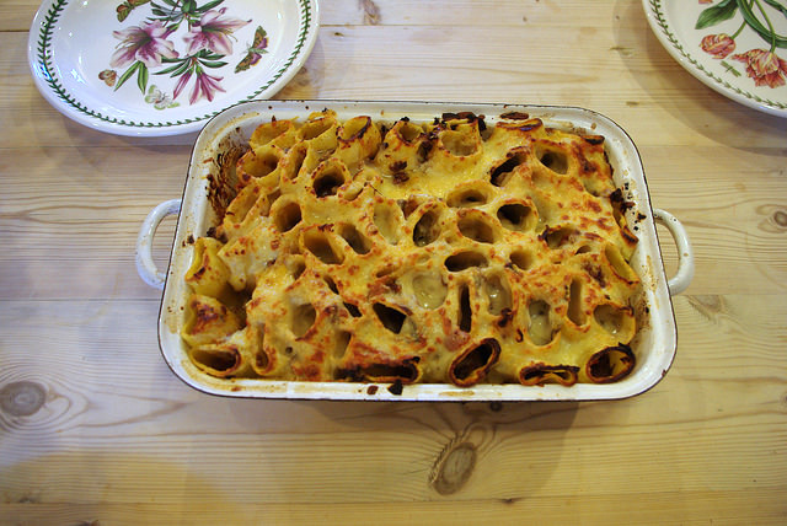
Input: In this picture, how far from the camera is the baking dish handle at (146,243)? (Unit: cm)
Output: 46.3 cm.
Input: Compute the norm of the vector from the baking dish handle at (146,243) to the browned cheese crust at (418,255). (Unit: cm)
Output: 19.8 cm.
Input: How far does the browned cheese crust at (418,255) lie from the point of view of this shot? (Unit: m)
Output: 0.447 m.
